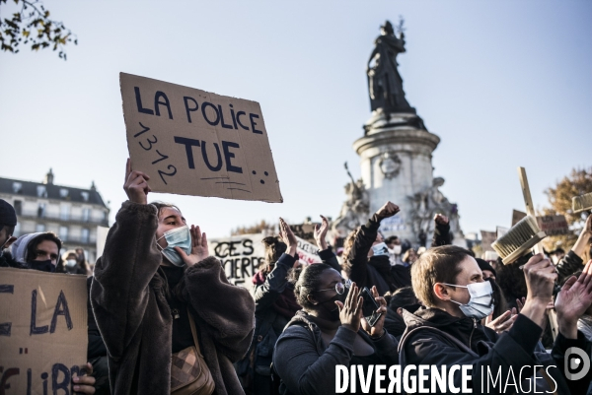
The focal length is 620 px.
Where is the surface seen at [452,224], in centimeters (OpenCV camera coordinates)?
(575, 98, 2295)

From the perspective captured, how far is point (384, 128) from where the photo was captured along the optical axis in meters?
22.9

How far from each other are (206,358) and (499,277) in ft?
11.7

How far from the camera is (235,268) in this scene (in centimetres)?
1000

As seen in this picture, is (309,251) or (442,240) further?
(309,251)

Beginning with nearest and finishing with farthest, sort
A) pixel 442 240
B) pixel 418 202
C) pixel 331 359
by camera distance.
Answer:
pixel 331 359, pixel 442 240, pixel 418 202

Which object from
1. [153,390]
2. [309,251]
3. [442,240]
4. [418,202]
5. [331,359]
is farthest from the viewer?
[418,202]

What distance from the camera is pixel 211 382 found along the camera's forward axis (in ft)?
9.44

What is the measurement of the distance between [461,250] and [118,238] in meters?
1.71

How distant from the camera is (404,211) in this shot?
21.9 meters

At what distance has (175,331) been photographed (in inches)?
118

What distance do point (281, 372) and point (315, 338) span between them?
0.94 ft

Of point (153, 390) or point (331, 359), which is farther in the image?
point (331, 359)

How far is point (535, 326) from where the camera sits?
2555 mm

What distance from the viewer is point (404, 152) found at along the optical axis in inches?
876

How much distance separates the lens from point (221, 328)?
2.98 metres

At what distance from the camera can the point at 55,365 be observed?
9.68 ft

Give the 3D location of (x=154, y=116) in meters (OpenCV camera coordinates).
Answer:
(-0.78, -0.45, 3.44)

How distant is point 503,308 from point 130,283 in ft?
9.10

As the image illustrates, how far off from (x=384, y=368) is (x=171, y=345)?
1310 mm

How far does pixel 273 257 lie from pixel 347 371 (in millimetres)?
2466

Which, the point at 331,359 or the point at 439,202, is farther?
the point at 439,202

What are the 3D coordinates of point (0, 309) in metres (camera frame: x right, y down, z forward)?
(-1.38, 0.53, 2.92)
